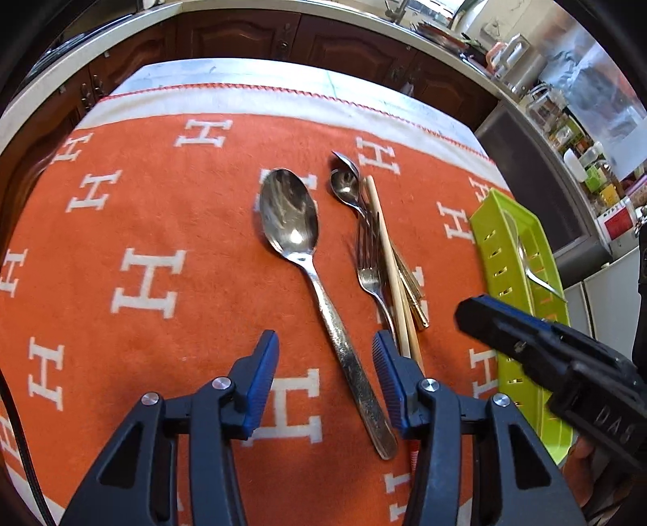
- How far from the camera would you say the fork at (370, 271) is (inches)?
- approx. 7 in
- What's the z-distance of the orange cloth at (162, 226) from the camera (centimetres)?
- approx. 14 cm
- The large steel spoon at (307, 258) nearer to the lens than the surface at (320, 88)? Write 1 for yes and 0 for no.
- 1
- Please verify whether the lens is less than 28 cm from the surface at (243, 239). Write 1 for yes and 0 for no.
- 1
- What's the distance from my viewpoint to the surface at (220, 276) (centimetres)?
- approx. 14 cm
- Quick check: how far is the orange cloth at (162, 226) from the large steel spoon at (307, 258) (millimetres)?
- approx. 103 mm
